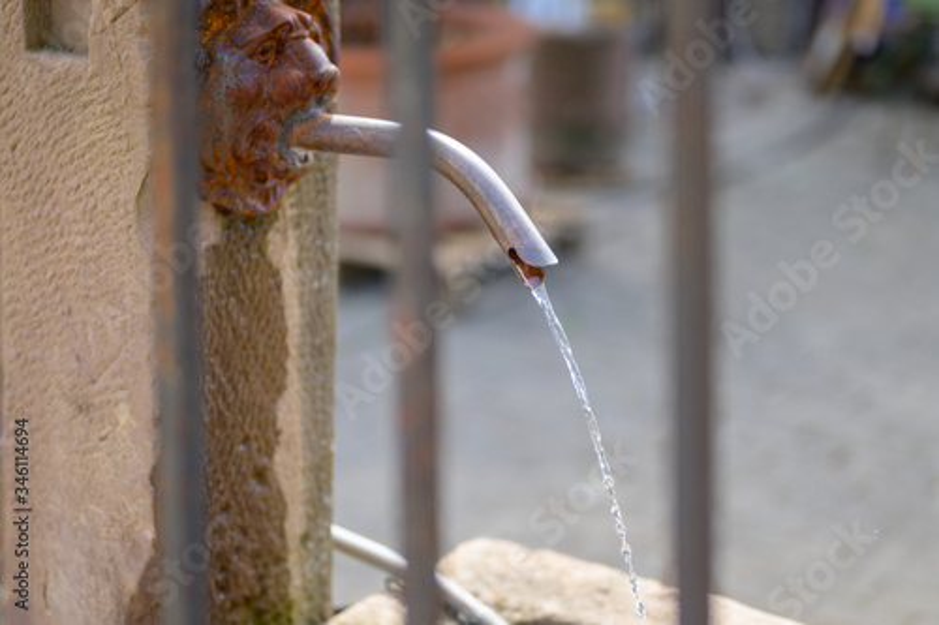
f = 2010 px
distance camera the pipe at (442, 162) 141 cm
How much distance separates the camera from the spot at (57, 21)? 161 cm
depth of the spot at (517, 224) 136 cm
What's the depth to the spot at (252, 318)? 164 cm
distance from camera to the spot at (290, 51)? 154 cm
